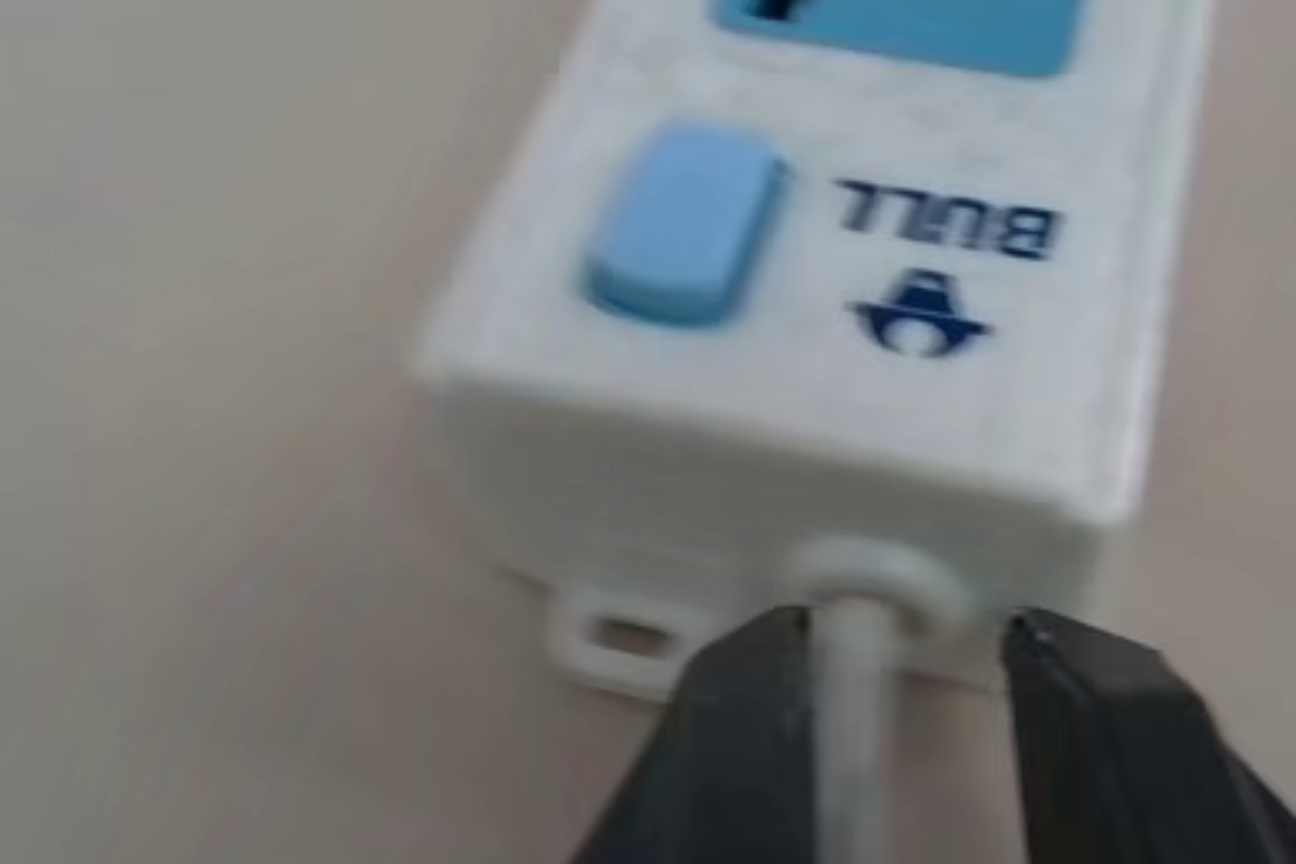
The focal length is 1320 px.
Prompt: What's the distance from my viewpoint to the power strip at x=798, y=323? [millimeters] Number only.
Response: 102

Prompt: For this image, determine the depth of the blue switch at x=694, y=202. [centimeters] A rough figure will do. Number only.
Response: 10

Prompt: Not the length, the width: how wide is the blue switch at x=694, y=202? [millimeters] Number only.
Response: 12

